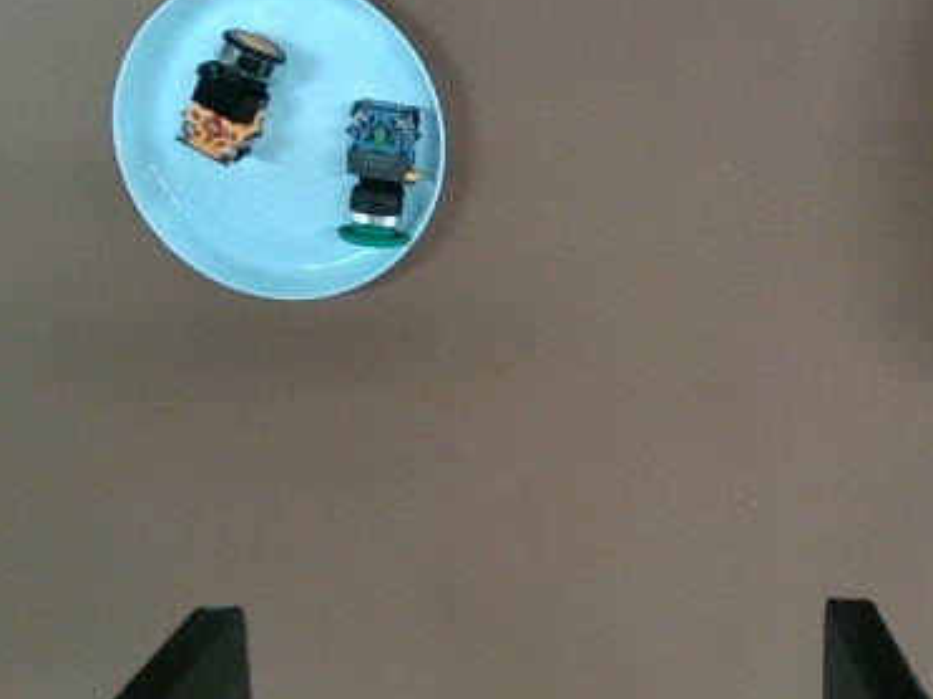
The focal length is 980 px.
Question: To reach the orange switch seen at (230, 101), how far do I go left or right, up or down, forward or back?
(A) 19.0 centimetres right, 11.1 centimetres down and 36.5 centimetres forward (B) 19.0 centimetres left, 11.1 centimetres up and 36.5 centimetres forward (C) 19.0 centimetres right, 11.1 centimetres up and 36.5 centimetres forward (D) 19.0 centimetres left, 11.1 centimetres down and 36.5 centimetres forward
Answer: B

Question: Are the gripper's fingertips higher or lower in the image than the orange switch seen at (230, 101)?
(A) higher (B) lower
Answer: B

